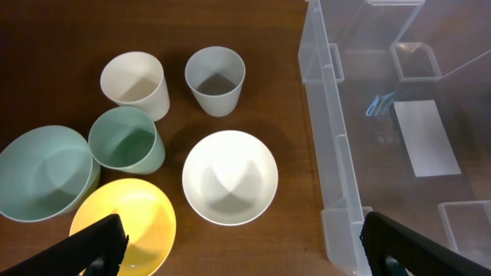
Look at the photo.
Query: Suppose the green cup @ column 50, row 169 is slid to the right in the camera's view while the gripper stays still. Relative to the gripper, is the green cup @ column 50, row 169 moving away from it or toward it?
Result: Toward it
Query: Scanning the camera image from right to left, does the white cup @ column 133, row 85 show up later than the gripper?
Result: Yes
Query: If the goal is to get the yellow bowl @ column 128, row 196 farther from the photo's vertical midline, should I tap its right or left side?
Result: Right
Query: From the camera's view, which of right or left makes the statement 'the green cup @ column 50, row 169 lies to the ___ of the white cup @ column 133, row 85' true?
Result: Left
